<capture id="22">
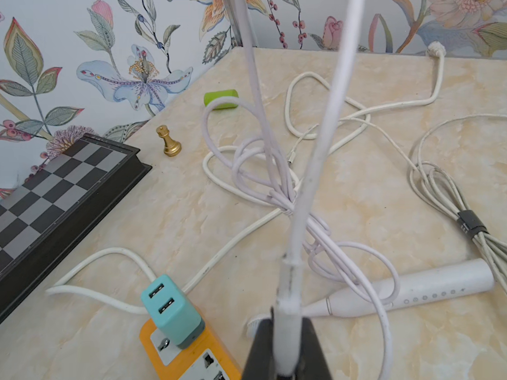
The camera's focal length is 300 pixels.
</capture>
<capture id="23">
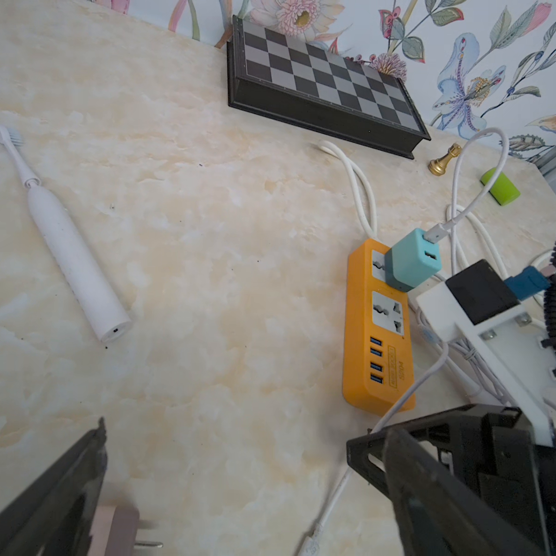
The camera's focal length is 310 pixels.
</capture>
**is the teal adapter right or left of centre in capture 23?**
Right.

